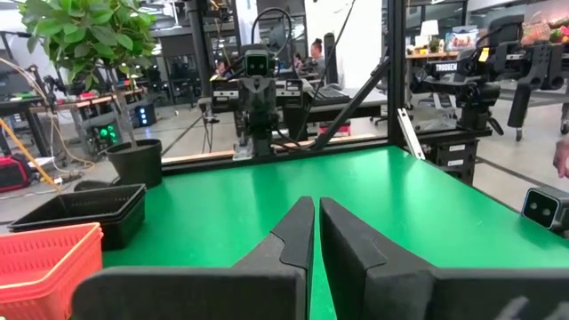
Is the orange-red basket @ (50, 257) still farther away than 34 cm along the line the tool tip is pointing? Return a boolean.

False

Gripper needs to go left or right to reach the orange-red basket @ (50, 257)?

Left.

Up or down, going by the wrist camera, to point the end effector at the orange-red basket @ (50, 257)?

Down.

